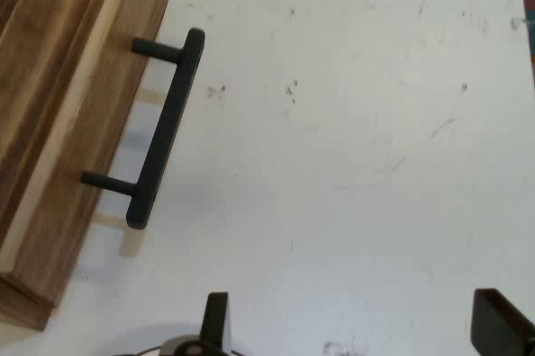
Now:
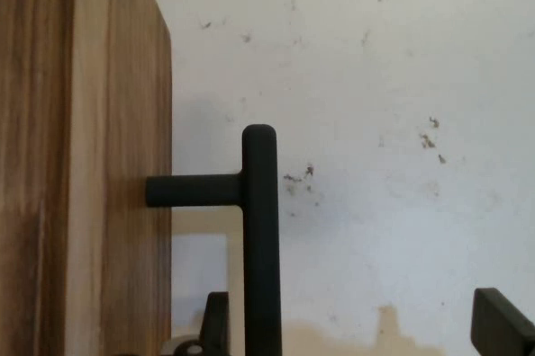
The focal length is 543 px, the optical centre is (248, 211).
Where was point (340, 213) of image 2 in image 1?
[232, 113]
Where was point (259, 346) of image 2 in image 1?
[166, 119]
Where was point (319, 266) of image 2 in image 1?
[212, 135]
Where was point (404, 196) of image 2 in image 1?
[269, 113]
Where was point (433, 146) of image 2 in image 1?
[291, 94]
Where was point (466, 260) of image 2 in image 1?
[291, 151]
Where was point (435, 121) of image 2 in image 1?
[296, 83]
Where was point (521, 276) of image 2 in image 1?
[317, 165]
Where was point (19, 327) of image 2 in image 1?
[68, 34]
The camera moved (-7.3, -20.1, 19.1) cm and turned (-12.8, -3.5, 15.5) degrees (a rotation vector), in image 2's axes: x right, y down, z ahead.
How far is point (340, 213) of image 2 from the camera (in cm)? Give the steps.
Same point in image 1: (232, 113)
Lens distortion: small
With the camera's turn undone = (232, 113) rotated by (12.8, 3.5, -15.5) degrees = (221, -14)
Parallax in y = -14 - 213 = -227 px
Pixels from centre = -14 - 211 = -225 px
Depth = (focal length * move down - pixels from centre * move ahead) / parallax = (543 * (-20.1) - (-225) * 19.1) / (-227) = (-10914.3 - (-4297.5)) / (-227) = -6616.8 / (-227) = 29.1 cm
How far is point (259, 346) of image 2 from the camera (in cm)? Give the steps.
Same point in image 1: (166, 119)
Lens distortion: small
With the camera's turn undone = (166, 119) rotated by (12.8, 3.5, -15.5) degrees = (156, 13)
Parallax in y = 13 - 346 = -333 px
Pixels from centre = 13 - 211 = -198 px
Depth = (focal length * move down - pixels from centre * move ahead) / parallax = (543 * (-20.1) - (-198) * 19.1) / (-333) = (-10914.3 - (-3781.8)) / (-333) = -7132.5 / (-333) = 21.4 cm
